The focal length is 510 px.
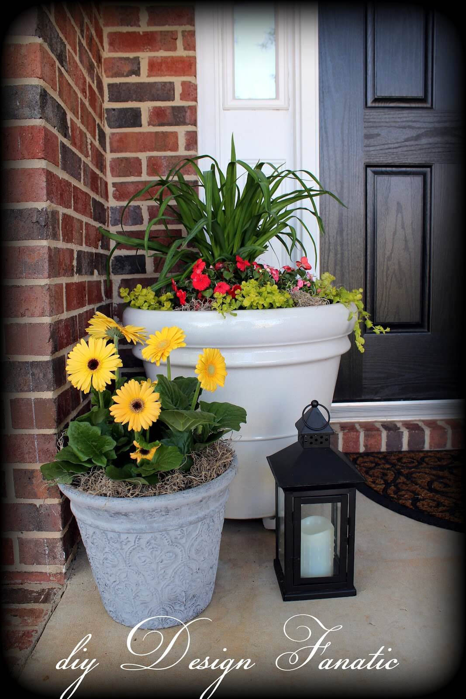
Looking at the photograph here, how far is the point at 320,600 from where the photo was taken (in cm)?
117

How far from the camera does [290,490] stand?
1.12m

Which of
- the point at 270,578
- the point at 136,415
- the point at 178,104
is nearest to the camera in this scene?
the point at 136,415

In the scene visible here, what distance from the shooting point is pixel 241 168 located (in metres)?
2.00

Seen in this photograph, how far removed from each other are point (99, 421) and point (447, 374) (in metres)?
1.58

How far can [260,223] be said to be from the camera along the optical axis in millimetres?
1793

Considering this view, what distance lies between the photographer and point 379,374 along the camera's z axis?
6.92 feet

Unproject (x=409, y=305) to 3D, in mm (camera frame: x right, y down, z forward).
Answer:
(732, -184, 2107)

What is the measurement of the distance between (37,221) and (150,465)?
0.61m

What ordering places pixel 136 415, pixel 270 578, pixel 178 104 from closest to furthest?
1. pixel 136 415
2. pixel 270 578
3. pixel 178 104

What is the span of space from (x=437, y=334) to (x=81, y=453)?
1615 millimetres

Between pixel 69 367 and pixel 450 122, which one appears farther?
pixel 450 122

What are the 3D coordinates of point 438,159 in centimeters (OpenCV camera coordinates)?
(83, -76, 204)

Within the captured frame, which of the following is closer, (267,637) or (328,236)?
(267,637)

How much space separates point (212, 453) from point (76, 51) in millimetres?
1204

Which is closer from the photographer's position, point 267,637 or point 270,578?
point 267,637

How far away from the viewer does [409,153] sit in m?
2.03

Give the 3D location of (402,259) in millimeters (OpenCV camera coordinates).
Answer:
(694, -369, 2082)

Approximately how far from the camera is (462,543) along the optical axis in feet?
4.55

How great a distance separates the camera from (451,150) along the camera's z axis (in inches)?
80.1

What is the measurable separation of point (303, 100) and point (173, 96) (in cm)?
51

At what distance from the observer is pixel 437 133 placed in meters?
2.03

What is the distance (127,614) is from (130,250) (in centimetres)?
125
